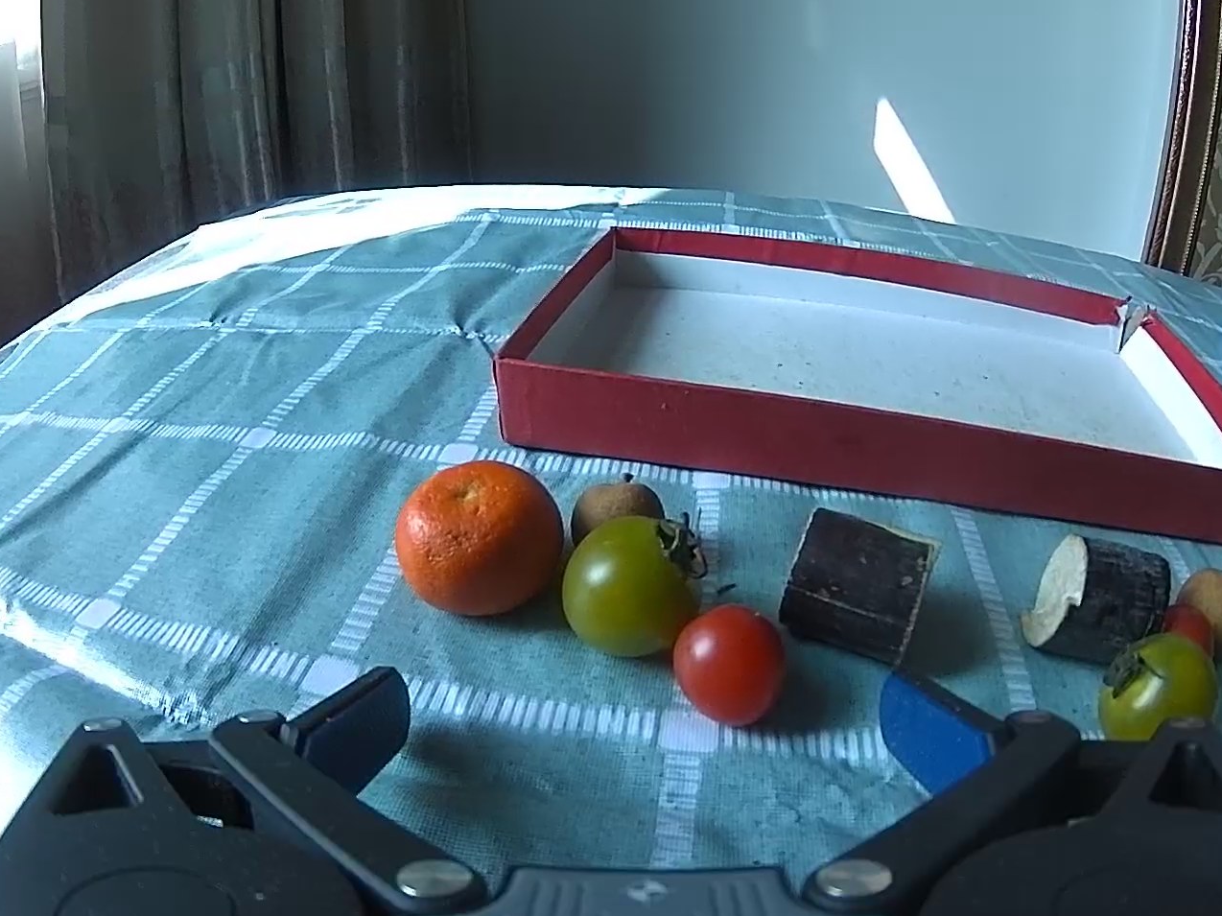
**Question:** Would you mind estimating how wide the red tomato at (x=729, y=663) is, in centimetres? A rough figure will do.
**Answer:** 3 centimetres

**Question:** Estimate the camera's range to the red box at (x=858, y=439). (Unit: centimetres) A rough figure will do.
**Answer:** 22 centimetres

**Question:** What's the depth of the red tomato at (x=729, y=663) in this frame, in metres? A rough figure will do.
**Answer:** 0.15 metres

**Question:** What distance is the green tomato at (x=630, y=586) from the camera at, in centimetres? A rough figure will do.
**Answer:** 16 centimetres

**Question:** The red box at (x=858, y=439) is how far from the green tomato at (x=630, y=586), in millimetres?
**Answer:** 102 millimetres

